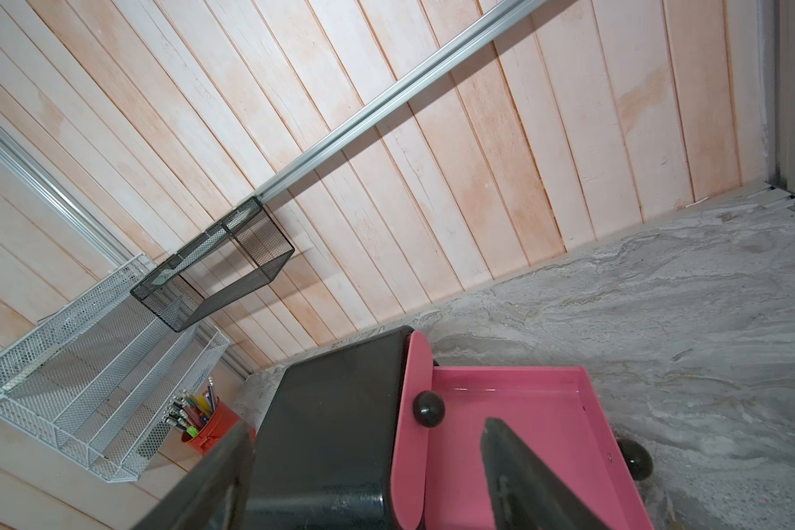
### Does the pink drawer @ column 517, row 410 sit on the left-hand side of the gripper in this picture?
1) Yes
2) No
2)

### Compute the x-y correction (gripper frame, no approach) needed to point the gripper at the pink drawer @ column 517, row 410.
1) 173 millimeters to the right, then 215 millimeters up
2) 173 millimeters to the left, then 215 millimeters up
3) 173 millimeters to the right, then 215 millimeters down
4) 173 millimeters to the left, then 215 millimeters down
3)

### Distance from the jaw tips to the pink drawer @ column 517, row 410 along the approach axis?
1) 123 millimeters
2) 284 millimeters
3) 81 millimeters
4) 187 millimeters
4)

